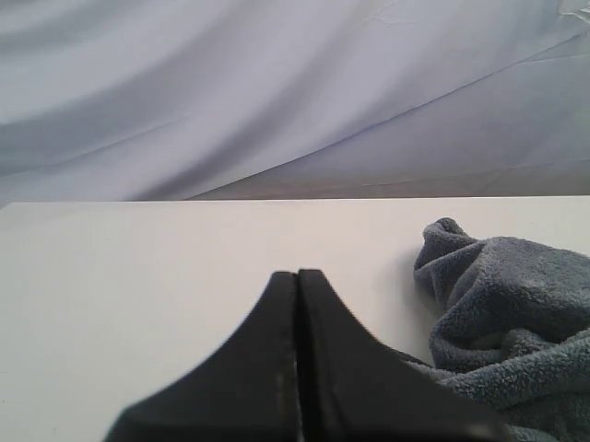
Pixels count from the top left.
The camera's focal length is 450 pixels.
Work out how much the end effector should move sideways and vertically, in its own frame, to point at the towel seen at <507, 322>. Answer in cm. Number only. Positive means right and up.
(14.4, -11.5)

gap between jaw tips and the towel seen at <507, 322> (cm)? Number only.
24.6

